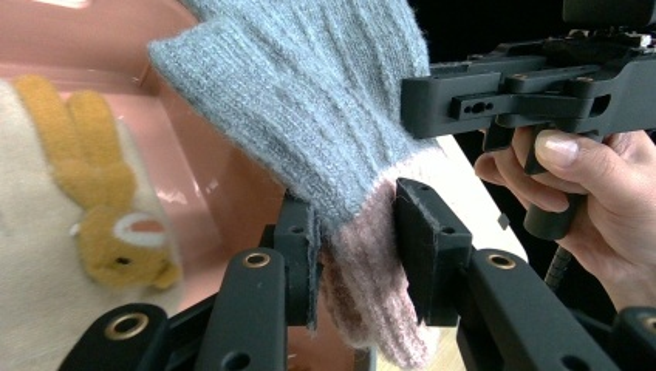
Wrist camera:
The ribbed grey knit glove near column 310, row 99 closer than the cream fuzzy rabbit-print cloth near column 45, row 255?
yes
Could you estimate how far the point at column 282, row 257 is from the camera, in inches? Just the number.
2.7
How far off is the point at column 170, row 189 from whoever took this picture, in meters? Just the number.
0.236
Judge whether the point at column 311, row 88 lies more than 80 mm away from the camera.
yes
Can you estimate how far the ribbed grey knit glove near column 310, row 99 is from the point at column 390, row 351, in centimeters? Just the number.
7.4
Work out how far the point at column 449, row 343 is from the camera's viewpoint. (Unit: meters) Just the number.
0.352
